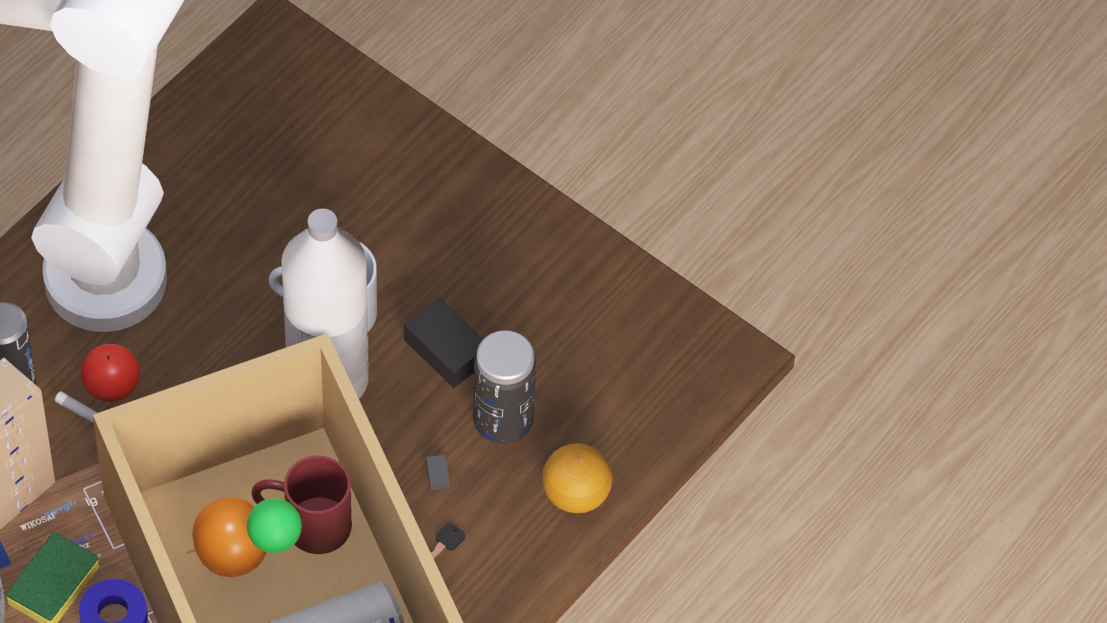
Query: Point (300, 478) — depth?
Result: 4.28 m, roughly.
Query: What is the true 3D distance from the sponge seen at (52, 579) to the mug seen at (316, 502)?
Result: About 0.29 m apart.
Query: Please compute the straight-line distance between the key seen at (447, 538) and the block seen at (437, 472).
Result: About 0.08 m, straight-line.
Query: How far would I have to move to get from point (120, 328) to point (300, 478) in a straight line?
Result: Just about 0.30 m.
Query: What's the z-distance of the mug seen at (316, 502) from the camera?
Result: It's about 4.33 m away.
